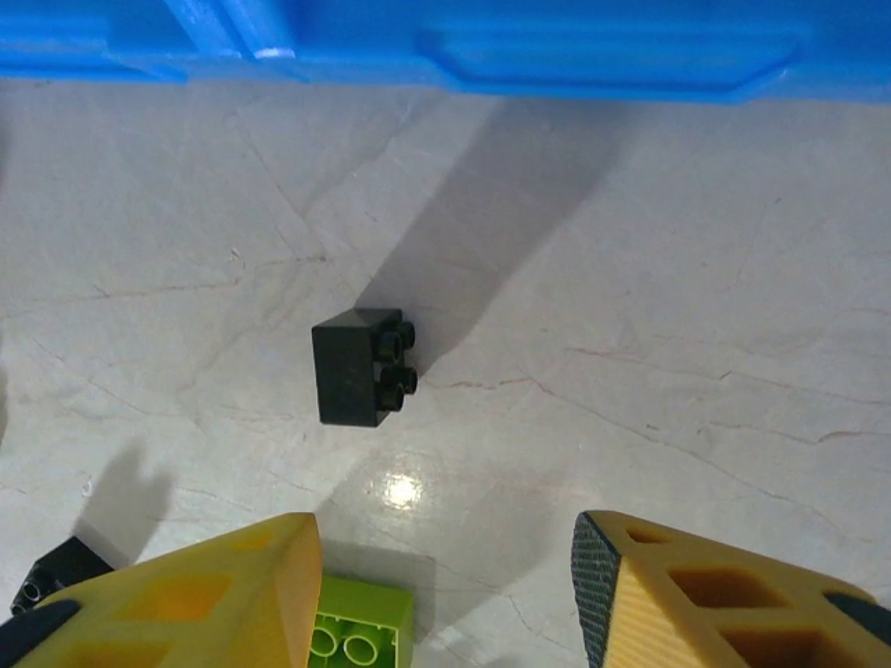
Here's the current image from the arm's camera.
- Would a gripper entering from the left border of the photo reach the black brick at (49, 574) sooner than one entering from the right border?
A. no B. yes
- B. yes
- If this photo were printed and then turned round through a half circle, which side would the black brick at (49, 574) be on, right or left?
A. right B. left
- A. right
